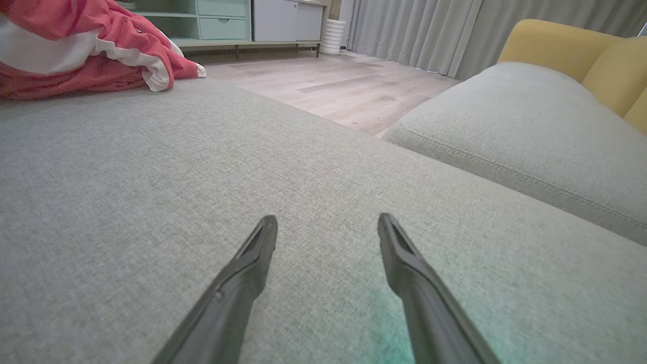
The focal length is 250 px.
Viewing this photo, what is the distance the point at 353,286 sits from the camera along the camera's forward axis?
4.26 inches

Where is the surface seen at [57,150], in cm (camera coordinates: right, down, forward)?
(-18.5, -3.6, 16.5)

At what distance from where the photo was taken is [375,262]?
0.12 m

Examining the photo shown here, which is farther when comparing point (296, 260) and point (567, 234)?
point (567, 234)

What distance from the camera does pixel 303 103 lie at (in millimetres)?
1476

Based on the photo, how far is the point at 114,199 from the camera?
0.13 meters

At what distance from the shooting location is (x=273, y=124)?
0.25 metres

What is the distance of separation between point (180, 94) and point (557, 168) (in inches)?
20.24

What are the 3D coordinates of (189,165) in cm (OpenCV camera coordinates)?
(-9.0, -2.5, 16.6)

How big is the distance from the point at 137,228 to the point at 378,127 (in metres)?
1.36

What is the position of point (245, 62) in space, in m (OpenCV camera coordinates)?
(-0.678, -1.219, 2.151)

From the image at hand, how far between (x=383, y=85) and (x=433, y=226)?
2.25 metres

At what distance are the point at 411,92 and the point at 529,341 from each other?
2294 mm

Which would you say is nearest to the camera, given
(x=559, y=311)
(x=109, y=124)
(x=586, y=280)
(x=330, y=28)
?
(x=559, y=311)

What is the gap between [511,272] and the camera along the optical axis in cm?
12.8

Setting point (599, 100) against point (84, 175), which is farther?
point (599, 100)

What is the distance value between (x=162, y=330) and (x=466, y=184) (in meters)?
0.23

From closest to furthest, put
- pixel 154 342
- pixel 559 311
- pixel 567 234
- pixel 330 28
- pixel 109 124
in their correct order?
pixel 154 342 → pixel 559 311 → pixel 567 234 → pixel 109 124 → pixel 330 28

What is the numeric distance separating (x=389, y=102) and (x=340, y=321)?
6.121 ft

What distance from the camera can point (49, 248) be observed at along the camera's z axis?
0.348ft

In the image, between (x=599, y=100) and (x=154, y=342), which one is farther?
(x=599, y=100)

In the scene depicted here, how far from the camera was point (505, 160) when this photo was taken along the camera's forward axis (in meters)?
0.37

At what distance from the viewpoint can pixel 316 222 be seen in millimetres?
137
